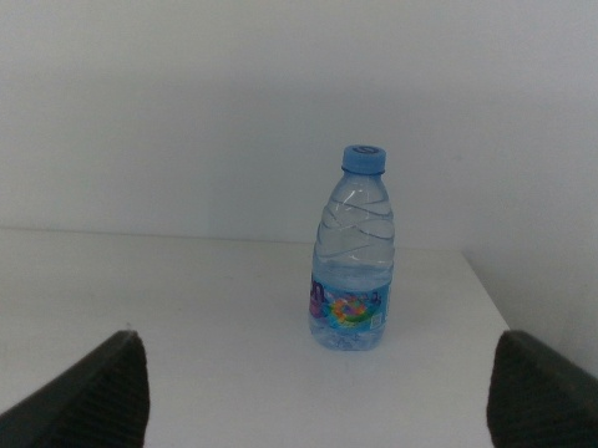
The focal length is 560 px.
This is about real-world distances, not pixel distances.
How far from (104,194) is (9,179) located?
10.3 centimetres

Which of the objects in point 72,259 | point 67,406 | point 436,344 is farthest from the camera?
point 72,259

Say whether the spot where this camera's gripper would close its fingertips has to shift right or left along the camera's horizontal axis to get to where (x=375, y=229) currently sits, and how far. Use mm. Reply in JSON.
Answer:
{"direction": "right", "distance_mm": 55}

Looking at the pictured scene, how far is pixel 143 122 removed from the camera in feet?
1.98

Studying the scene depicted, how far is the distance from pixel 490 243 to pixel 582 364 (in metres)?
0.18

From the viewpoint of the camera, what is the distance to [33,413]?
82 millimetres

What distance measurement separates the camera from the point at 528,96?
0.60 m

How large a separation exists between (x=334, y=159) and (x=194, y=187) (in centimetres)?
16.0

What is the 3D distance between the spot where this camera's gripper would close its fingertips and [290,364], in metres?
0.35

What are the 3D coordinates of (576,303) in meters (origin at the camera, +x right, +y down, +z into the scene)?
(0.335, 0.096, 0.690)

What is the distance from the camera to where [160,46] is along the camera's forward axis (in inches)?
22.53

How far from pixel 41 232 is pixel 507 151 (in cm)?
53.3

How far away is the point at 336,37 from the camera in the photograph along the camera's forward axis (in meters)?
0.57

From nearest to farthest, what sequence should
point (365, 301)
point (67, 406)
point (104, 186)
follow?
point (67, 406), point (365, 301), point (104, 186)

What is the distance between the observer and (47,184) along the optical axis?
2.062 ft

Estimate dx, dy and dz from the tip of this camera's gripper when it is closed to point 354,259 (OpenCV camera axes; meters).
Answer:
(0.038, -0.004, 0.319)

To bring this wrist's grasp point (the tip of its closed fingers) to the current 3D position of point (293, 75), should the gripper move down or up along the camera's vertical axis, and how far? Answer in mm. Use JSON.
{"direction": "up", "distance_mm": 187}

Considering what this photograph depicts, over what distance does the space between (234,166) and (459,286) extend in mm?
276

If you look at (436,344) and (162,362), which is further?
(436,344)

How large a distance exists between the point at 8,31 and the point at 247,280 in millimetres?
346

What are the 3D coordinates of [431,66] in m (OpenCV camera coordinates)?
(0.137, -0.163, 0.588)

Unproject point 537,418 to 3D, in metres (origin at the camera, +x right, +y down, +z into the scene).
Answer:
(0.041, 0.034, 0.099)

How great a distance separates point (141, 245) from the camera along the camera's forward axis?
2.085ft

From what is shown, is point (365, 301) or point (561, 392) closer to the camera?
point (561, 392)

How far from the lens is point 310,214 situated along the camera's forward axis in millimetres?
654

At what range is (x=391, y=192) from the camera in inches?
25.38
